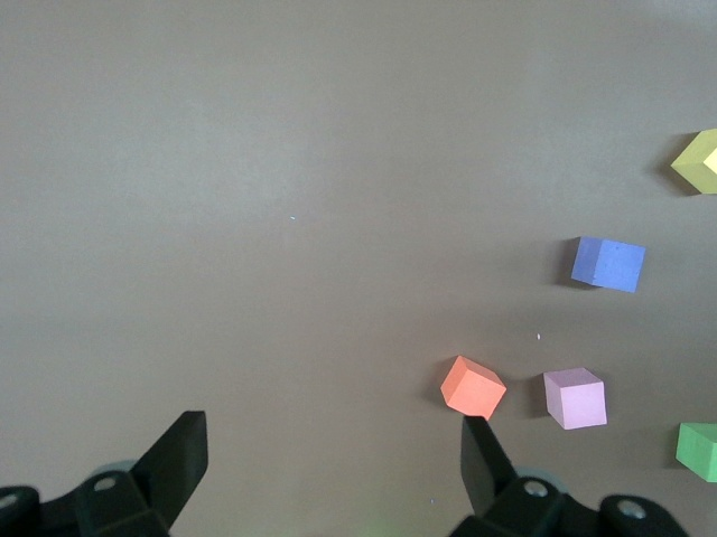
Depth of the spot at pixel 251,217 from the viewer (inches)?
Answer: 24
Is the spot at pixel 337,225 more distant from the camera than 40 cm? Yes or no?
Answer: yes
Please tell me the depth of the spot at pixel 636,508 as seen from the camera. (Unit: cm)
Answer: 9
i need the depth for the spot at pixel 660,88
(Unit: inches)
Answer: 23
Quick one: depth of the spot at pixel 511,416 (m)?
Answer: 0.66
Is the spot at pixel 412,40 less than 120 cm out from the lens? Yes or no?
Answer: yes
